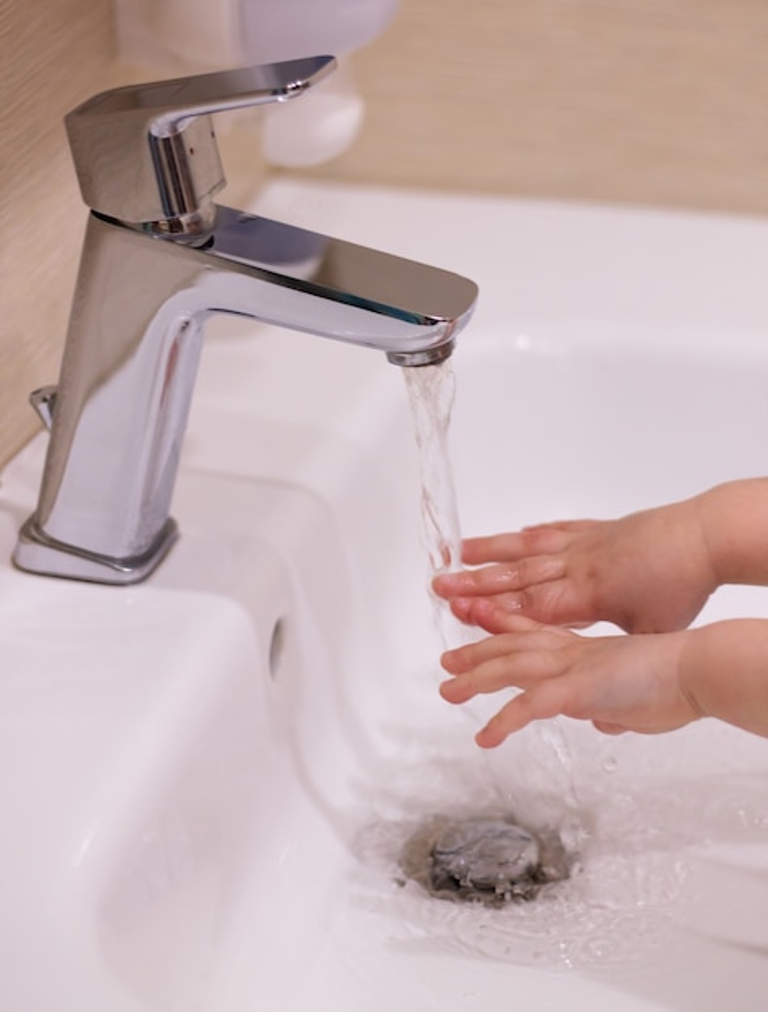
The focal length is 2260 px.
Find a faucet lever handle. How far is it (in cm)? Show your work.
Pixel: (172, 141)
Endpoints: (81, 189), (330, 57)
Span in pixels = √((330 − 81)² + (189 − 57)²) = 282 px
Real span ≈ 8.6 cm
Depth = focal length × real span / span in pixels = 2260 × 8.6 / 282 = 68.9 cm
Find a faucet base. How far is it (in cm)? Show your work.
Pixel: (88, 561)
Endpoints: (13, 555), (162, 560)
Span in pixels = √((162 − 13)² + (560 − 555)²) = 149 px
Real span ≈ 5.1 cm
Depth = focal length × real span / span in pixels = 2260 × 5.1 / 149 = 77.4 cm
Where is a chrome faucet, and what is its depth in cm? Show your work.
Pixel: (175, 299)
Endpoints: (59, 571), (316, 57)
Span in pixels = √((316 − 59)² + (571 − 57)²) = 575 px
Real span ≈ 18.1 cm
Depth = focal length × real span / span in pixels = 2260 × 18.1 / 575 = 71.1 cm
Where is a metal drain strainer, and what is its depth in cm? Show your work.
Pixel: (482, 860)
Endpoints: (401, 855), (566, 865)
Span in pixels = √((566 − 401)² + (865 − 855)²) = 165 px
Real span ≈ 5.7 cm
Depth = focal length × real span / span in pixels = 2260 × 5.7 / 165 = 78.1 cm
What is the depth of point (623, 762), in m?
0.826
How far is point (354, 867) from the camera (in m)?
0.780
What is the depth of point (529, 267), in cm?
99.1
